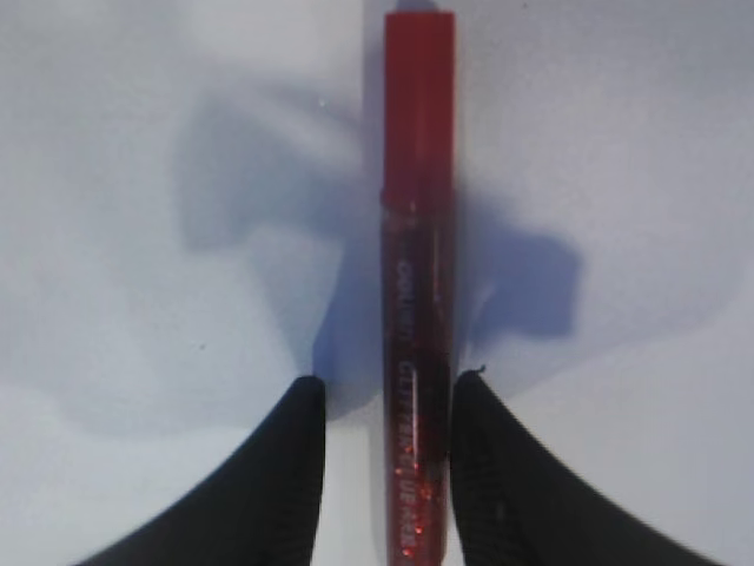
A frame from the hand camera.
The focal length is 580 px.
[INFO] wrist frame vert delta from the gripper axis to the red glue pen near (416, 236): up 41 mm
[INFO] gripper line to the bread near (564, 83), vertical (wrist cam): not in frame
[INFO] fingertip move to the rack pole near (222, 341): not in this picture
